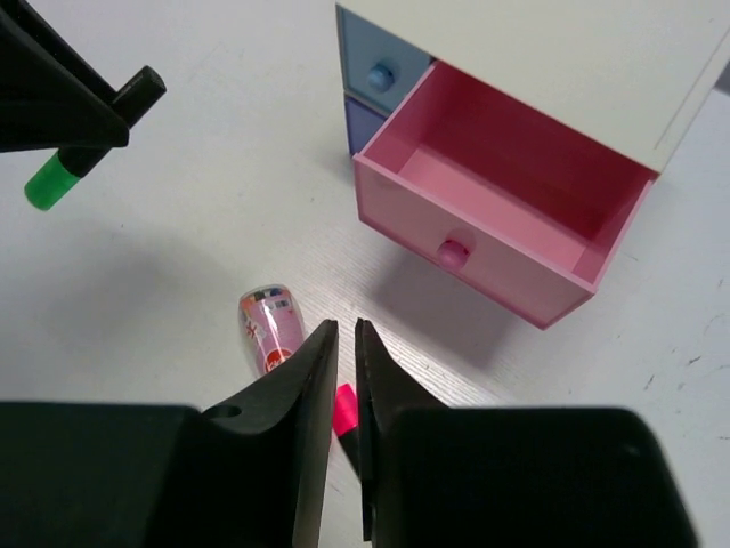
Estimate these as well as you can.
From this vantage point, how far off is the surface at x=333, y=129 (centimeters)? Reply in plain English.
In camera coordinates, the surface at x=333, y=129 has a depth of 45.5 centimeters.
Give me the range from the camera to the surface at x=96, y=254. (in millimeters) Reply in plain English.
The estimated depth of the surface at x=96, y=254 from the camera is 409 millimeters.
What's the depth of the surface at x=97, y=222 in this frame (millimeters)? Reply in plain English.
In this image, the depth of the surface at x=97, y=222 is roughly 421 millimeters.
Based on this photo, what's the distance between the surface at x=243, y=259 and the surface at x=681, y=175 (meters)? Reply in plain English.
A string stretched from the surface at x=243, y=259 to the surface at x=681, y=175 would measure 0.425 meters.
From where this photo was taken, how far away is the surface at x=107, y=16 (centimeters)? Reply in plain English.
From the lens, the surface at x=107, y=16 is about 52.2 centimeters away.
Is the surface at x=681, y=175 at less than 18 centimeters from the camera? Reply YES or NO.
NO
